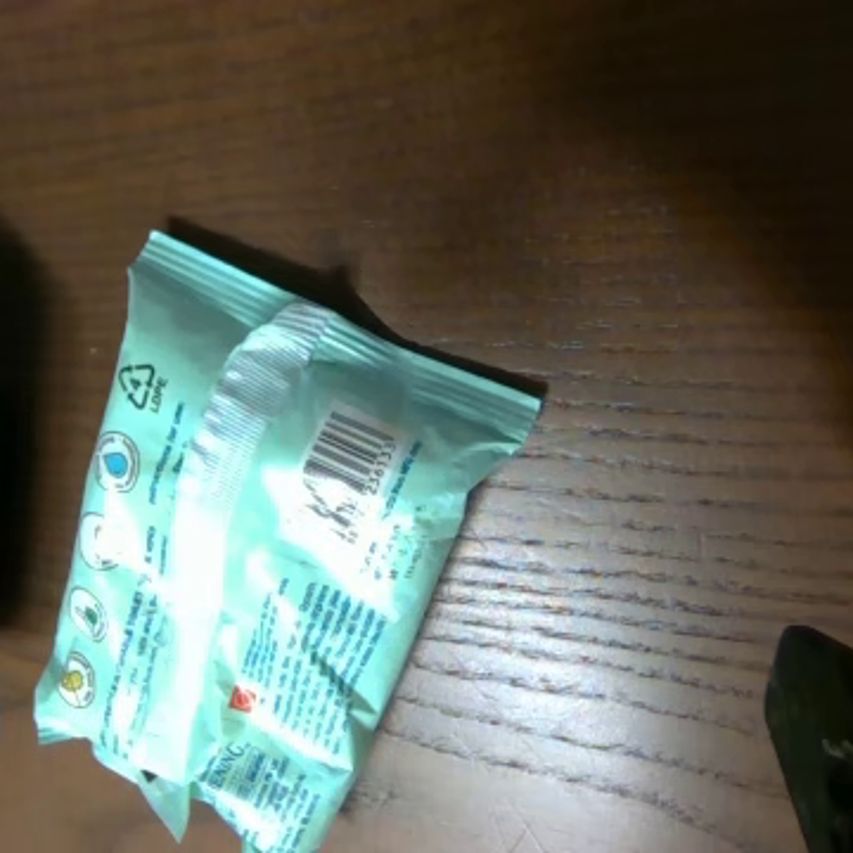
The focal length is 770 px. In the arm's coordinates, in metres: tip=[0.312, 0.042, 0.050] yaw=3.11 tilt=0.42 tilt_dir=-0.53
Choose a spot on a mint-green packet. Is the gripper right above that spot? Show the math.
Mint-green packet: pixel (297, 449)
Where the gripper would land: (486, 531)
Offset right in the image ≈ -0.032 m
Offset up in the image ≈ 0.019 m
Image right, in the arm's axes = (cos(yaw), sin(yaw)) = (cos(3.11), sin(3.11)) = (-1.000, 0.032)
Image up, in the arm's axes = (-sin(yaw), cos(yaw)) = (-0.032, -1.000)
Move = offset right × image right + offset up × image up = -0.032 × (-1.000, 0.032) + 0.019 × (-0.032, -1.000) = (0.031, -0.020) m
Goal = tip + move = (0.312, 0.042) + (0.031, -0.020) = (0.343, 0.022) m
Distance to move = √(0.031² + (-0.020)²) = 0.037 m
Lined up (within 0.02 m)? 0.037 ≥ 0.02, so no
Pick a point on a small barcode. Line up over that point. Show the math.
Small barcode: pixel (351, 453)
Where the gripper would land: (486, 531)
Offset right in the image ≈ -0.022 m
Offset up in the image ≈ 0.018 m
Image right, in the arm's axes = (cos(yaw), sin(yaw)) = (cos(3.11), sin(3.11)) = (-1.000, 0.032)
Image up, in the arm's axes = (-sin(yaw), cos(yaw)) = (-0.032, -1.000)
Move = offset right × image right + offset up × image up = -0.022 × (-1.000, 0.032) + 0.018 × (-0.032, -1.000) = (0.021, -0.019) m
Goal = tip + move = (0.312, 0.042) + (0.021, -0.019) = (0.333, 0.023) m
Distance to move = √(0.021² + (-0.019)²) = 0.028 m
Already lined up (within 0.02 m)? 0.028 ≥ 0.02, so no
